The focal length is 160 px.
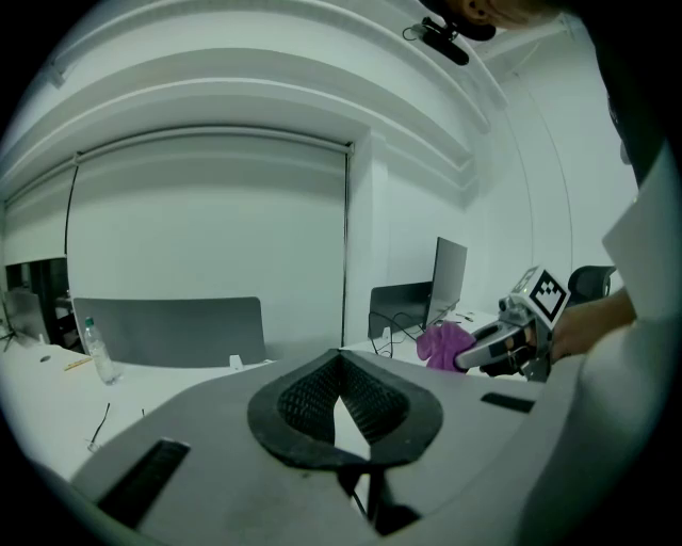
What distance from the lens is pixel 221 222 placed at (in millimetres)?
600

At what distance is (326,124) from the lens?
0.627 m

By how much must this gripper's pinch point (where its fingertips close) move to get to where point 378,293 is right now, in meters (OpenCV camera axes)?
(0.160, 0.040, 0.552)

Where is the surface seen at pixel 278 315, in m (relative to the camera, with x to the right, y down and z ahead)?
(-0.301, 0.217, 0.757)

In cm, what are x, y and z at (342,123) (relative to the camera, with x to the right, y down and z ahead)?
(1.8, -72.8, 62.0)

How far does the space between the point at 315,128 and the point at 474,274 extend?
152.9 cm

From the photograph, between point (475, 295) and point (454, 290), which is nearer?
point (454, 290)

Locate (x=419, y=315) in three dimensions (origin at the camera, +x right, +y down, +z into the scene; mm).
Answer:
(440, 239, 811)

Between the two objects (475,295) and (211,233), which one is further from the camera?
(475,295)

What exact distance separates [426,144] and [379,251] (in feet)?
2.984

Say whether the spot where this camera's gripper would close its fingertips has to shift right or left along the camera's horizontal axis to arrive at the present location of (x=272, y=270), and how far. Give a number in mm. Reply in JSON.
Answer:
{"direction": "left", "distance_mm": 323}

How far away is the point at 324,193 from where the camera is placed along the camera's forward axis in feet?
2.609

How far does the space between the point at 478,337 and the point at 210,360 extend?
2.330 ft

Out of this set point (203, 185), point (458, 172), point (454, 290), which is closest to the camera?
point (203, 185)

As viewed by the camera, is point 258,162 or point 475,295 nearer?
point 258,162

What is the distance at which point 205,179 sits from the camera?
0.538 m

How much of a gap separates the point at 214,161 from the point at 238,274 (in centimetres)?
54.8

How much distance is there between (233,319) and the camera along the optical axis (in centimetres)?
43.4

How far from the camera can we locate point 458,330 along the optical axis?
199mm

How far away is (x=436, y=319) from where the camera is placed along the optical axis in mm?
649

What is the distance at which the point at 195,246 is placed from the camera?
1.840 feet

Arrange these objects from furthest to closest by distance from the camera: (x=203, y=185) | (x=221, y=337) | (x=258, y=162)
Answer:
1. (x=258, y=162)
2. (x=203, y=185)
3. (x=221, y=337)

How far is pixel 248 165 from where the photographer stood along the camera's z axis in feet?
2.020

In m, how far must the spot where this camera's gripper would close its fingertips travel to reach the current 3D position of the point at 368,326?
0.606

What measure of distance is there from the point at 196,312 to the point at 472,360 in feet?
2.119

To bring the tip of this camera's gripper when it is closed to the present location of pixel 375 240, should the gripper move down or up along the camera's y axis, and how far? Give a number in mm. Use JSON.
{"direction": "up", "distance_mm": 193}

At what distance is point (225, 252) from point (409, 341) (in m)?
0.930
